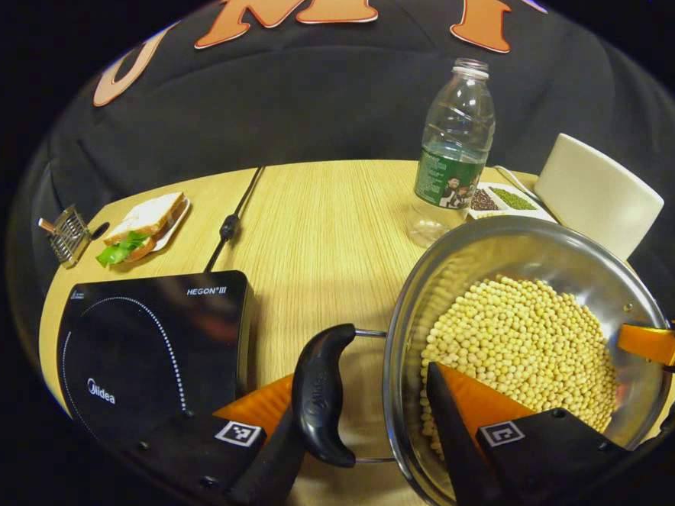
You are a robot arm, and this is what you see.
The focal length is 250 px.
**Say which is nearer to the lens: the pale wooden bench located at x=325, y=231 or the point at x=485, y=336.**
the point at x=485, y=336

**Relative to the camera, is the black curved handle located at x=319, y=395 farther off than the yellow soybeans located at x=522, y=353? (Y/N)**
N

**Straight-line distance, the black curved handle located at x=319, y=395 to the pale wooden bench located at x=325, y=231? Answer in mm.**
203 mm

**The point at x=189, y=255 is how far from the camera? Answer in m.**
0.246 m

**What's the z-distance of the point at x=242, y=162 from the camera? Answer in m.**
0.472 m

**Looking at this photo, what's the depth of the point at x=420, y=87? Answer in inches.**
12.9 in

